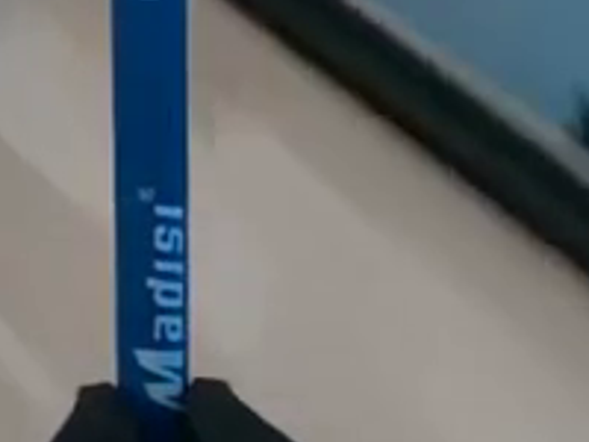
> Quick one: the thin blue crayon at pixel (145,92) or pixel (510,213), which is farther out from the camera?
pixel (510,213)
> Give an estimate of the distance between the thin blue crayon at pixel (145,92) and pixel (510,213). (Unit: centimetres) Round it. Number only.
26
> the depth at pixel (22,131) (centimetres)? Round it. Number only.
35
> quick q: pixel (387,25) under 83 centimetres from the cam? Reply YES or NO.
YES
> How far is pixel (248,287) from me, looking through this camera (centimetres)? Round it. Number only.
33
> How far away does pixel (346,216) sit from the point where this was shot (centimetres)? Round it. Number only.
34
